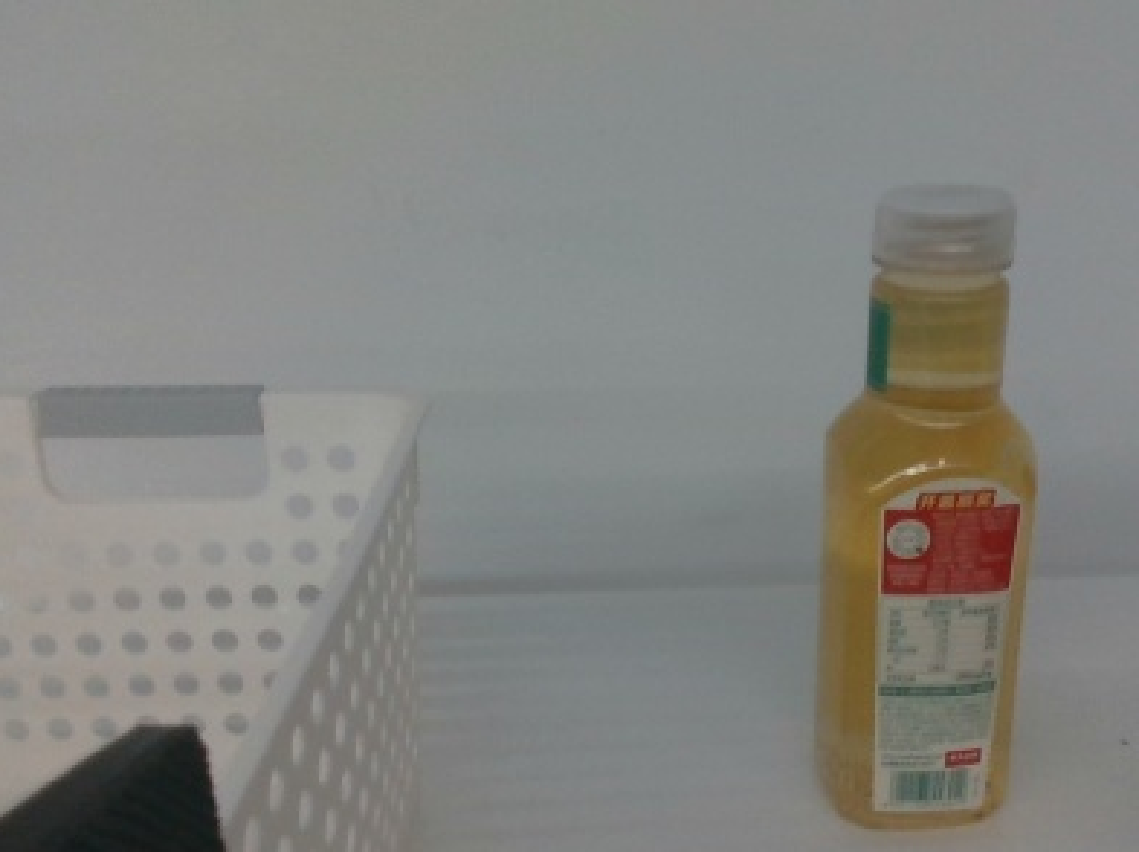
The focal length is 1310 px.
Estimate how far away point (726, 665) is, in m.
0.546
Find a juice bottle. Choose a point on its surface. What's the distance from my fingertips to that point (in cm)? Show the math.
Where the fingertips would meet: at (733, 797), depth ≈ 11.9 cm
Juice bottle: at (931, 476), depth ≈ 38.3 cm
Ahead = object depth − fingertip depth = 38.3 − 11.9 = 26.4 cm
Right of the fingertips ≈ 6.6 cm
Down from the fingertips ≈ -3.0 cm
Distance = √(ahead² + right² + down²) = √(26.4² + 6.6² + (-3.0)²) = 27.4 cm
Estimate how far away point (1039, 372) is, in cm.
61.1
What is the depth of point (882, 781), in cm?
42.7
